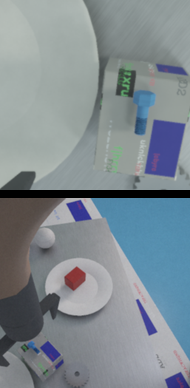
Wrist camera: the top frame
Say whether the box at pixel (160, 123) is located less than 150mm from the camera that shot this. (Y/N)
Answer: N
Say whether the bolt at pixel (142, 109) is located less than 400mm from the camera that shot this. (Y/N)
Answer: Y
Say whether the spot at (173, 166) is located less than 500mm from the camera that shot this. (Y/N)
Answer: Y
Say whether the spot at (71, 188) is located less than 510mm from the camera that shot this. (Y/N)
Answer: Y
Say whether the spot at (110, 119) is located less than 600mm from the camera that shot this. (Y/N)
Answer: Y
Say whether the spot at (86, 157) is located less than 800mm from the camera that shot this. (Y/N)
Answer: Y
